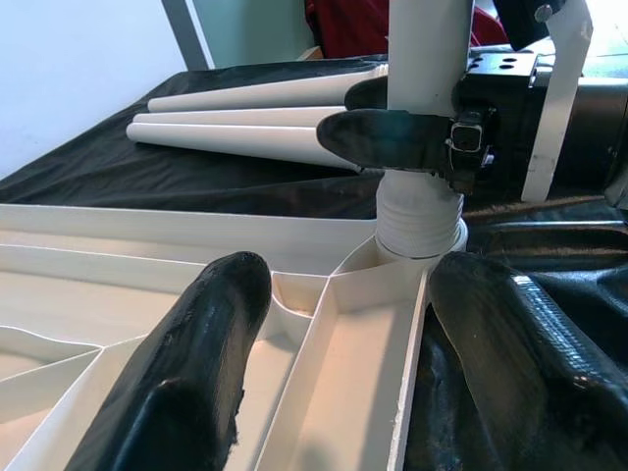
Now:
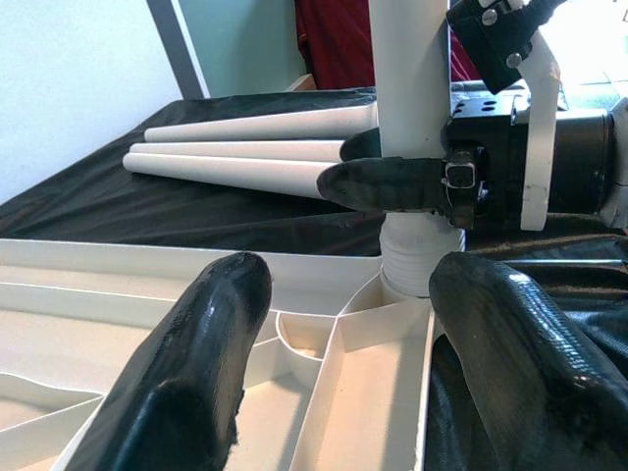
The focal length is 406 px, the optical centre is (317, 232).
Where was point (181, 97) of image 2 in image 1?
[185, 69]
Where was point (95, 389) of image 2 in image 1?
[93, 342]
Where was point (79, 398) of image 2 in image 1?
[77, 351]
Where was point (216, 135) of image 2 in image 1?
[219, 105]
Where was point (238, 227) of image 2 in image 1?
[239, 192]
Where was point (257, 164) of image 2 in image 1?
[258, 130]
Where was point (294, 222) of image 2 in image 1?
[294, 186]
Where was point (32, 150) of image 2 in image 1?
[38, 120]
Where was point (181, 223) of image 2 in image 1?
[182, 189]
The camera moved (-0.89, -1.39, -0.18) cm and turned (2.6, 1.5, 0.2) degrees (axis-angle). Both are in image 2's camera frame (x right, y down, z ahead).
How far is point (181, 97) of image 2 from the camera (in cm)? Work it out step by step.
Same point in image 1: (185, 69)
Lens distortion: small
With the camera's turn undone = (185, 69) rotated by (-2.6, -1.5, -0.2) degrees = (175, 89)
Disparity in y = 89 - 97 = -8 px, too small to triangulate
Depth by eye: about 79.7 cm
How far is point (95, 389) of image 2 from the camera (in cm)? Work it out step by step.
Same point in image 1: (93, 342)
Lens distortion: small
With the camera's turn undone = (93, 342) rotated by (-2.6, -1.5, -0.2) degrees = (76, 365)
Disparity in y = 365 - 389 = -24 px
Pixels from centre = 365 - 232 = 133 px
Depth = (focal length * move down - pixels from centre * move ahead) / disparity = (406 * (-1.39) - 133 * (-0.18)) / (-24) = (-564.34 - (-23.94)) / (-24) = -540.4 / (-24) = 22.5 cm
